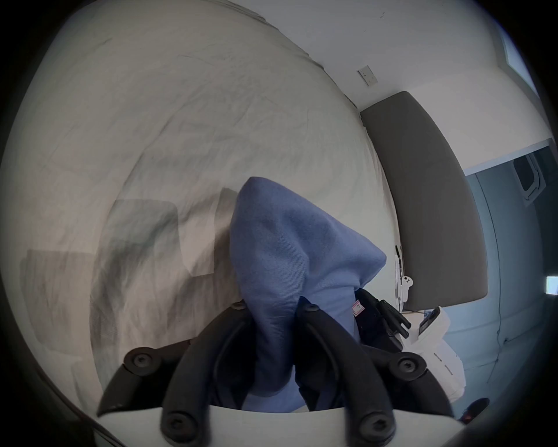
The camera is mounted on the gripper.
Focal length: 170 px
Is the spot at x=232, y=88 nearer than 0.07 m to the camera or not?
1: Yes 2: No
2
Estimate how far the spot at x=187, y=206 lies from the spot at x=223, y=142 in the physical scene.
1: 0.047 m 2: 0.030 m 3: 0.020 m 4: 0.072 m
4
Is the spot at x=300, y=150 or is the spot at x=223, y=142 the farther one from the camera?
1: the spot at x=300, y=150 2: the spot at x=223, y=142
1
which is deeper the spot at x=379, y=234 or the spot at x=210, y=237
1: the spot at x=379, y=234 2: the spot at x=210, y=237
1
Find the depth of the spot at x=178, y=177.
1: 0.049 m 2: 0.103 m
2
